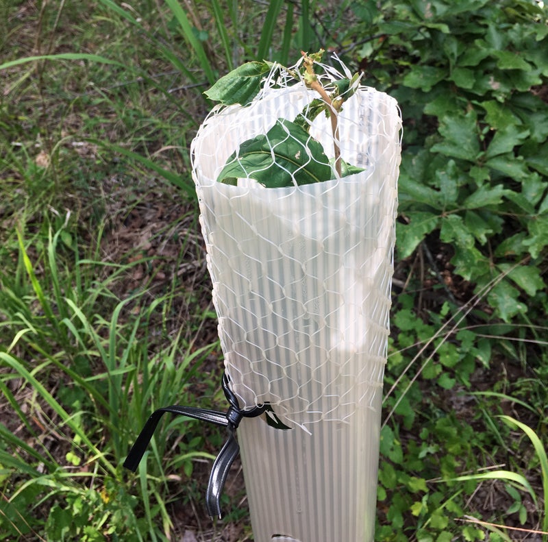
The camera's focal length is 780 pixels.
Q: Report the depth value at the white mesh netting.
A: Roughly 45.5 cm.
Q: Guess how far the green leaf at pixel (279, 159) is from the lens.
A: Roughly 44.6 cm.
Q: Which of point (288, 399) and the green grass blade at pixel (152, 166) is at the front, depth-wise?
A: Point (288, 399).
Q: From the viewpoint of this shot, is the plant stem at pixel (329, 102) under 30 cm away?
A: No.
